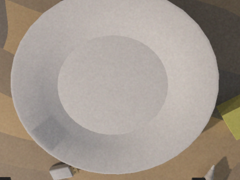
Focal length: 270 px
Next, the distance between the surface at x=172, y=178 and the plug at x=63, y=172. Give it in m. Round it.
0.15
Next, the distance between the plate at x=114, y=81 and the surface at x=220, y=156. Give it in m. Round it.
0.17
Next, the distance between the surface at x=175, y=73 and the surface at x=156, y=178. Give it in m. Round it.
0.16
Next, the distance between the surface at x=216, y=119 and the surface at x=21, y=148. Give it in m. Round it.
0.24
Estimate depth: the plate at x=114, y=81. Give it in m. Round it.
0.29
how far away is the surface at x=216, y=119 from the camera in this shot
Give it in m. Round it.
0.32
